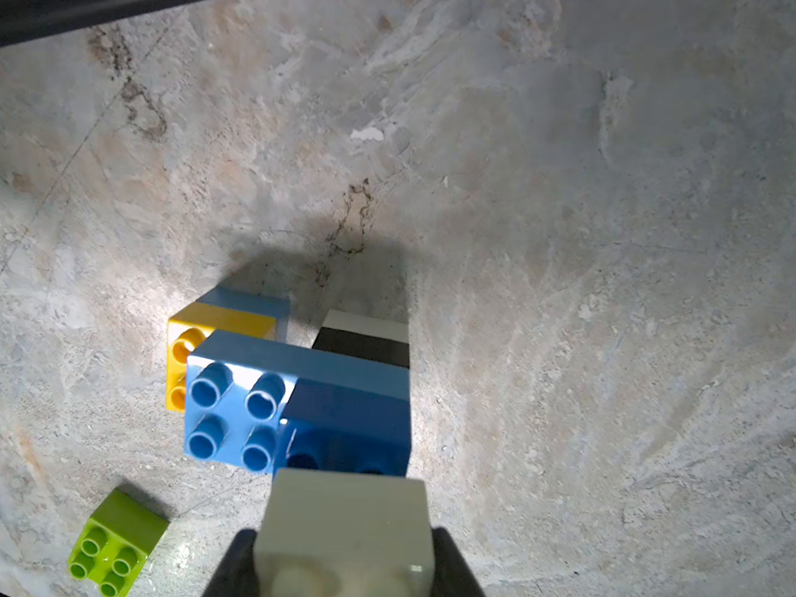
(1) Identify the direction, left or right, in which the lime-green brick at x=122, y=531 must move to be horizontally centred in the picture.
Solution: Right
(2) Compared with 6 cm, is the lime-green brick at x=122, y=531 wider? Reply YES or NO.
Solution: NO
